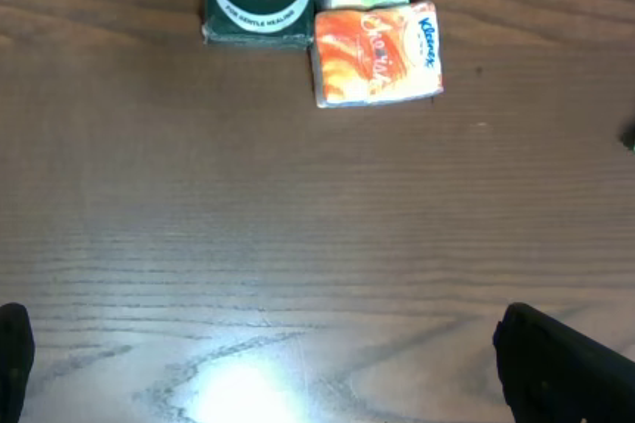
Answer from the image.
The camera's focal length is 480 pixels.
At what distance from the camera does the orange tissue packet at (377, 46) appear (millimeters)? Digits only. 272
What's the camera depth reading for the green Zam-Buk box at (260, 2) (millimeters)? Digits only. 270
Could you tell me whether the orange tissue packet at (377, 46) would fit into a gap 100 millimetres wide? Yes
